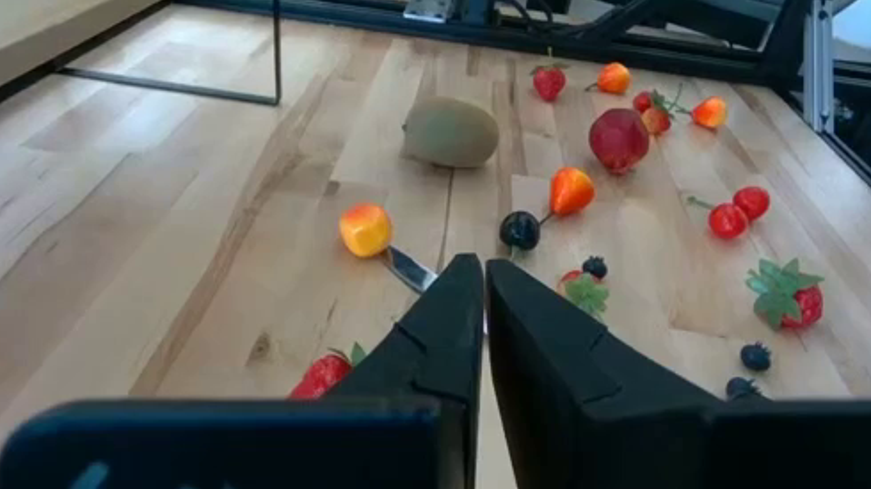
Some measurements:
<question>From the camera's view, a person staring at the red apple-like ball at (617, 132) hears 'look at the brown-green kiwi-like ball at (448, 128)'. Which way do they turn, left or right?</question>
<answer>left</answer>
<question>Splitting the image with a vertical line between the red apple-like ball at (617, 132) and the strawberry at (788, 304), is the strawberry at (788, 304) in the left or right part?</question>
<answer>right</answer>
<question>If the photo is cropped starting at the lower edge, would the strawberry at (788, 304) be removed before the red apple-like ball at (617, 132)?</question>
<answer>yes</answer>
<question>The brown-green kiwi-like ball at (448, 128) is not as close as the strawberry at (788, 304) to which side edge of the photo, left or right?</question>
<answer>right</answer>
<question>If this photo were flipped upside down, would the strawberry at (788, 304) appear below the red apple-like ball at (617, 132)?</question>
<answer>no</answer>
